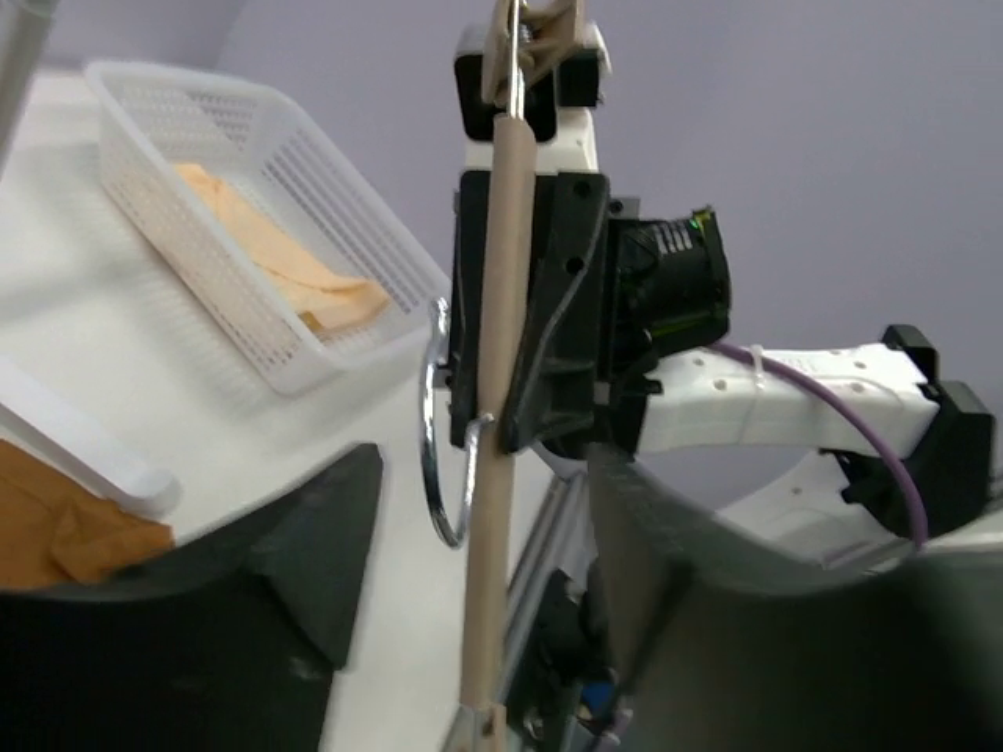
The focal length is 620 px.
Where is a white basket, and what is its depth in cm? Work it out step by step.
Position in the image: (165, 116)
Opposite edges: (132, 63), (384, 361)
Span in the image = sqrt((384 - 132)**2 + (361 - 63)**2) = 390 px
True span ~ 35.2 cm
Distance from the camera = focal length * true span / span in the image = 620 * 35.2 / 390 = 56.0 cm
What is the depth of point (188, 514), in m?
0.447
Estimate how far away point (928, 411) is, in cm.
36.8
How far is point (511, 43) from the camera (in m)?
0.239
